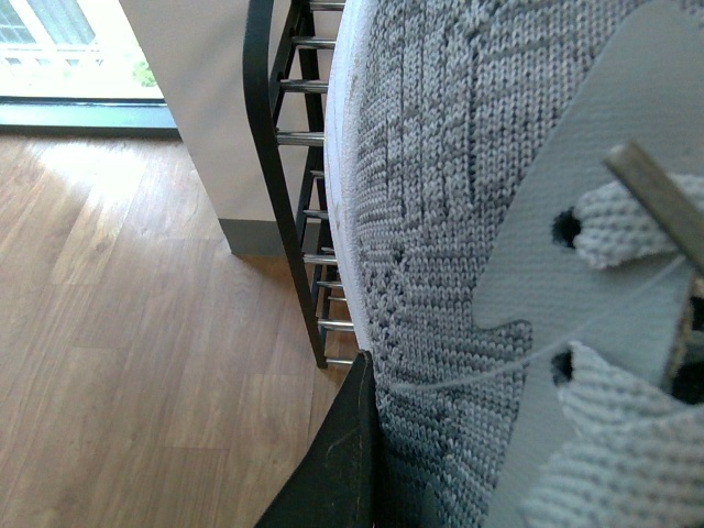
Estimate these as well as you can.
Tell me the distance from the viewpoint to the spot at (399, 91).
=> ~0.08 m.
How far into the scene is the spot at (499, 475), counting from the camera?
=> ~0.06 m.
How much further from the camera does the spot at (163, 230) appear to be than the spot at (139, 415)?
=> ~0.19 m.
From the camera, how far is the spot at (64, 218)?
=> ~0.84 m.
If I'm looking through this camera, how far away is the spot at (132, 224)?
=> ~0.82 m.
